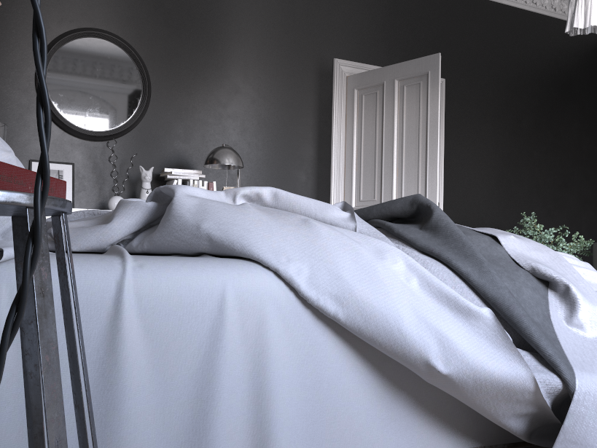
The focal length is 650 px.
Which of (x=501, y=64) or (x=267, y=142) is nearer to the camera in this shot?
(x=267, y=142)

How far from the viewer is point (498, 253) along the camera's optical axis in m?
2.05

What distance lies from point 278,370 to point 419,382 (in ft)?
1.54

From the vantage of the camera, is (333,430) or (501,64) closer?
(333,430)

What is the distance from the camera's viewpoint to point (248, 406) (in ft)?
5.33

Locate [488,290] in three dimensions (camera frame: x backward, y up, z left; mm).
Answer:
(-1829, -185, -529)

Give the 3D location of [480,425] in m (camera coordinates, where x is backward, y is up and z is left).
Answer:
(-1.99, -0.61, -0.55)

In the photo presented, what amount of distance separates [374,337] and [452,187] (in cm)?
556

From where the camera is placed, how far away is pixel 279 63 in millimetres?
6060

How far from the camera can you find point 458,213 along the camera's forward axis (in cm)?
706

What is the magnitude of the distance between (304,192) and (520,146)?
291cm

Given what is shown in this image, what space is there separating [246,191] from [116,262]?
2.15 ft

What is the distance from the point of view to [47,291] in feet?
2.84

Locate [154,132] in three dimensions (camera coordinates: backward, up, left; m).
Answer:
(-5.46, 0.78, 1.23)

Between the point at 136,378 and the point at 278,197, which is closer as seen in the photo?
the point at 136,378

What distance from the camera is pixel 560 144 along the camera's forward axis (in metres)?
7.85

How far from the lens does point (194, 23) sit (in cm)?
566

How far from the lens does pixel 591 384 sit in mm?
1712

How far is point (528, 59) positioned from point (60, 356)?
7339mm

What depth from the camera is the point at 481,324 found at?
1.73 meters

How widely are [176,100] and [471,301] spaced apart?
4.24 m

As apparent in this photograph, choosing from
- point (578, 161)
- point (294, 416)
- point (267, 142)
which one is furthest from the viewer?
point (578, 161)

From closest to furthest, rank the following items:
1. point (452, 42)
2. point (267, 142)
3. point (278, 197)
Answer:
point (278, 197)
point (267, 142)
point (452, 42)
